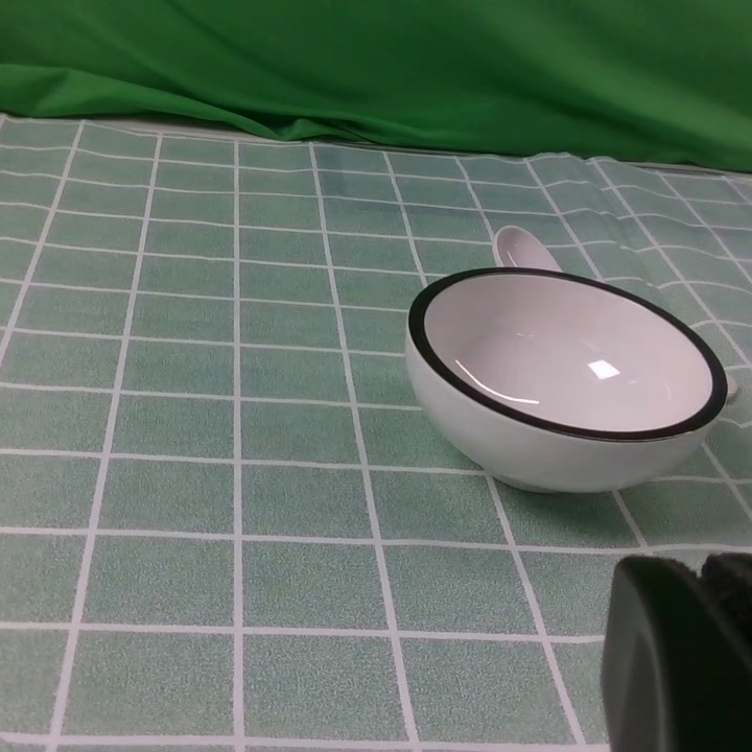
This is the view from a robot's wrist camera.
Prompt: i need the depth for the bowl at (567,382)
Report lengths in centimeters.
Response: 37.1 centimeters

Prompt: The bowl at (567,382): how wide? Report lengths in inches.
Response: 4.5 inches

